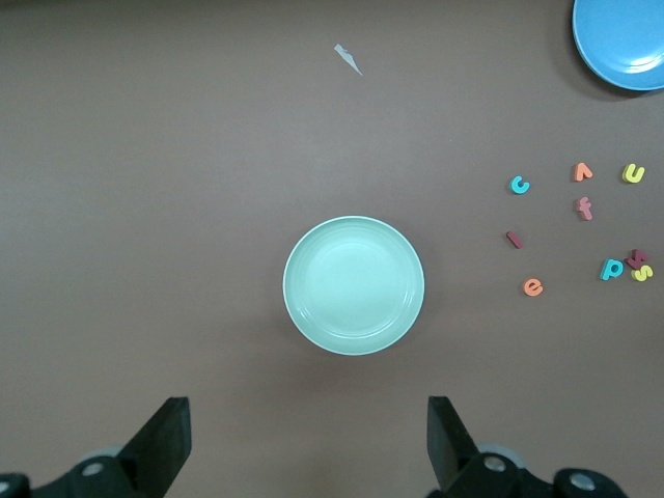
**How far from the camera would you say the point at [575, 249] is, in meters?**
about 0.58 meters

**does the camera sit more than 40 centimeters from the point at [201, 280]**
yes

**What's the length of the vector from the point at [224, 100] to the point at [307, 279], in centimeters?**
about 28 centimeters

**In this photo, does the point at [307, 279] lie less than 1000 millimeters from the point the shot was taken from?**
yes

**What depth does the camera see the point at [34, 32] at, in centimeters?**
about 56 centimeters

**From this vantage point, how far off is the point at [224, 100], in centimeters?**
about 57 centimeters

